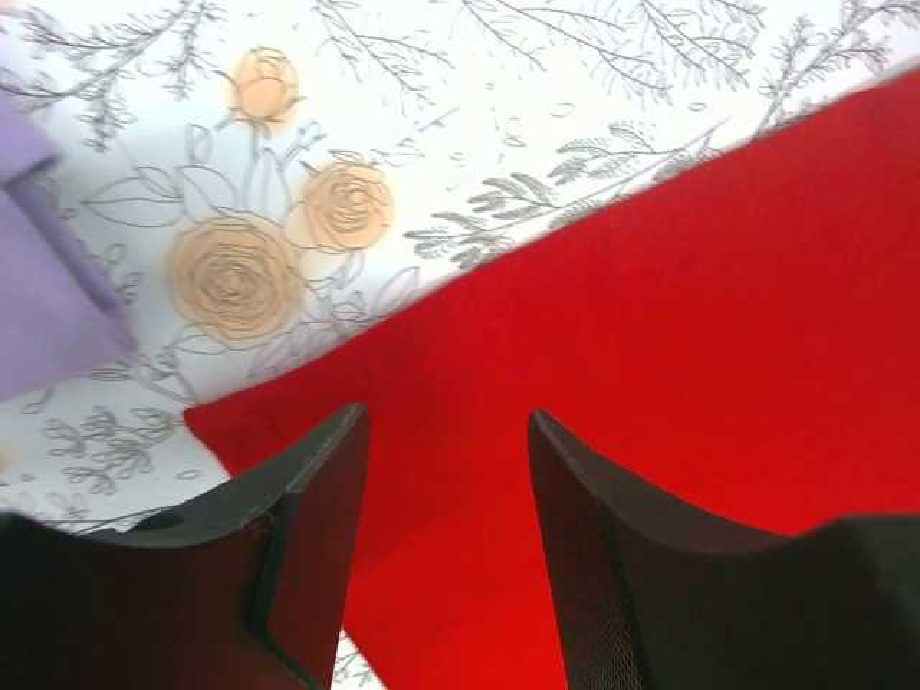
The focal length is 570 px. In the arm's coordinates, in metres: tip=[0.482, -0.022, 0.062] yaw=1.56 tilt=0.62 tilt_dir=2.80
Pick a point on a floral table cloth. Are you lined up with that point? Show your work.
Floral table cloth: at (285, 166)
Where the gripper would land, going straight down: (416, 367)
Offset right in the image: about -0.038 m
Offset up in the image: about 0.065 m
Image right, in the arm's axes = (cos(yaw), sin(yaw)) = (cos(1.56), sin(1.56)) = (0.011, 1.000)
Image up, in the arm's axes = (-sin(yaw), cos(yaw)) = (-1.000, 0.011)
Move = offset right * image right + offset up * image up = -0.038 * (0.011, 1.000) + 0.065 * (-1.000, 0.011) = (-0.065, -0.037) m
Goal = tip + move = (0.482, -0.022) + (-0.065, -0.037) = (0.417, -0.059) m
Length of the move = sqrt((-0.065)^2 + (-0.037)^2) = 0.075 m
Lined up (within 0.02 m)? 0.075 >= 0.02, so no
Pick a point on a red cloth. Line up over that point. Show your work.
Red cloth: at (716, 329)
Where the gripper would land, going straight down: (416, 367)
Offset right in the image: about 0.112 m
Offset up in the image: about 0.007 m
Image right, in the arm's axes = (cos(yaw), sin(yaw)) = (cos(1.56), sin(1.56)) = (0.011, 1.000)
Image up, in the arm's axes = (-sin(yaw), cos(yaw)) = (-1.000, 0.011)
Move = offset right * image right + offset up * image up = 0.112 * (0.011, 1.000) + 0.007 * (-1.000, 0.011) = (-0.006, 0.112) m
Goal = tip + move = (0.482, -0.022) + (-0.006, 0.112) = (0.476, 0.090) m
Length of the move = sqrt((-0.006)^2 + 0.112^2) = 0.112 m
Lined up to begin with (within 0.02 m)? 0.112 >= 0.02, so no
